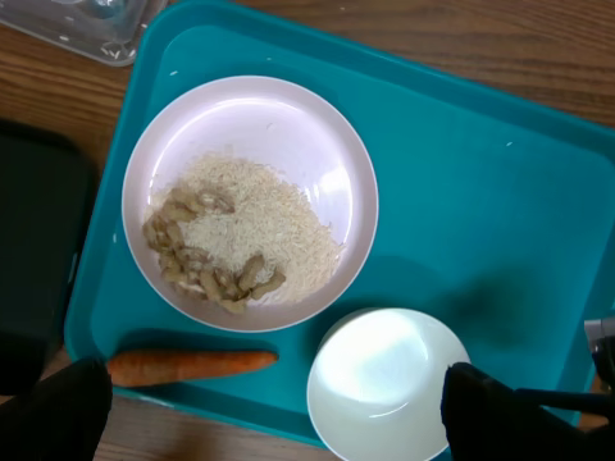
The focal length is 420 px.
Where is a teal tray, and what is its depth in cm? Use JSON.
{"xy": [516, 186], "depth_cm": 33.1}
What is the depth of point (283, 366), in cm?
33.2
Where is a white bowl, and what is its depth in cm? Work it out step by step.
Pixel: (253, 117)
Opposite edges: (122, 203), (377, 203)
Span in the image = 377 - 122 = 255 px
True span ≈ 18.6 cm
Depth = focal length × true span / span in the image = 420 × 18.6 / 255 = 30.6 cm
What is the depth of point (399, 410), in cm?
33.4
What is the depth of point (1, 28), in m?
0.305
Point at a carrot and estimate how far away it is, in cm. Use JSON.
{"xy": [150, 366], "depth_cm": 30.0}
